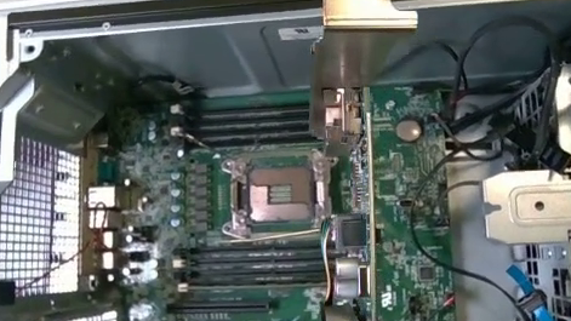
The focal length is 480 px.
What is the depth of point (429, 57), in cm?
35.8
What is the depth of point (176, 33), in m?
0.291
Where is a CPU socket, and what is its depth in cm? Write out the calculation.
Position in the image: (280, 193)
Edges: (231, 197), (327, 190)
Apparent span = √((327 - 231)² + (197 - 190)²) = 96 px
Physical span ≈ 8.5 cm
Distance = focal length · physical span / apparent span = 480 · 8.5 / 96 = 42.5 cm
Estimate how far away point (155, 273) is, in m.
0.413
